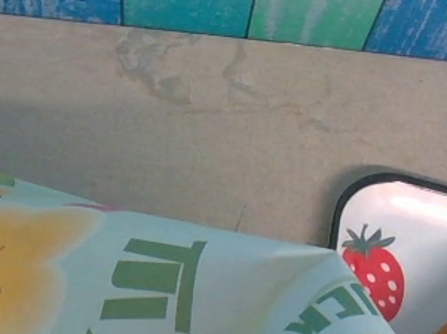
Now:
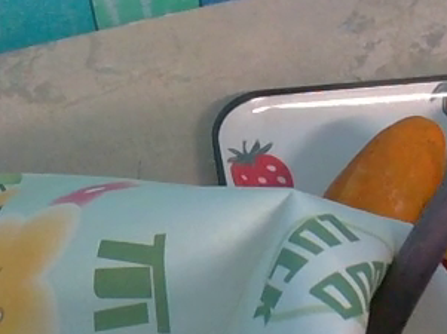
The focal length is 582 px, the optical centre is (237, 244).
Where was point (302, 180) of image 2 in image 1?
[414, 295]
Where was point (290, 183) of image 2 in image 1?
[400, 293]
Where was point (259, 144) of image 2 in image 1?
[380, 234]
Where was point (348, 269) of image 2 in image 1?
moved
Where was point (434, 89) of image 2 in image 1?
out of view
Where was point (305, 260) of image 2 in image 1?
moved
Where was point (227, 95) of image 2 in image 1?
[363, 164]
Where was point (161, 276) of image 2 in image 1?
moved
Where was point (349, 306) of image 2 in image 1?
moved
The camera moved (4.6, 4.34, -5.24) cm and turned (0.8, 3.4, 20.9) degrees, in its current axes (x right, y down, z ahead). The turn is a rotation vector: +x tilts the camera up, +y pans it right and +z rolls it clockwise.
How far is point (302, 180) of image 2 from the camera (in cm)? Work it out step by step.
Same point in image 1: (414, 295)
Lens distortion: small
With the camera's turn undone = (414, 295) rotated by (-0.8, -3.4, -20.9) degrees = (386, 243)
Parallax in x = 386 - 302 = 84 px
Pixels from centre = 386 - 237 = 149 px
Depth = (focal length * move right - pixels from centre * move ahead) / parallax = (582 * 4.6 - 149 * (-5.24)) / 84 = (2677.2 - (-780.76)) / 84 = 3457.96 / 84 = 41.2 cm
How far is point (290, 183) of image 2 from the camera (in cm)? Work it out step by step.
Same point in image 1: (400, 293)
Lens distortion: small
With the camera's turn undone = (400, 293) rotated by (-0.8, -3.4, -20.9) degrees = (372, 246)
Parallax in x = 372 - 290 = 82 px
Pixels from centre = 372 - 237 = 135 px
Depth = (focal length * move right - pixels from centre * move ahead) / parallax = (582 * 4.6 - 135 * (-5.24)) / 82 = (2677.2 - (-707.4)) / 82 = 3384.6 / 82 = 41.3 cm
